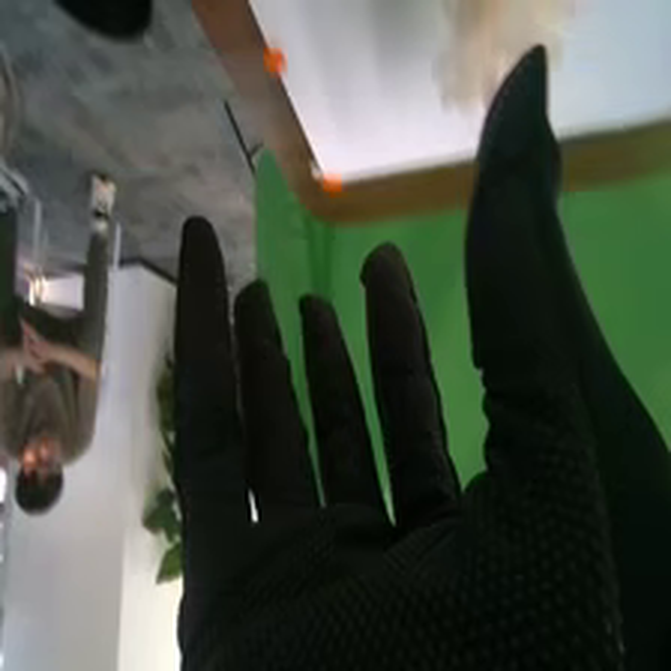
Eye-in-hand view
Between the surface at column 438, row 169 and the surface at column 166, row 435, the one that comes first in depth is the surface at column 438, row 169.
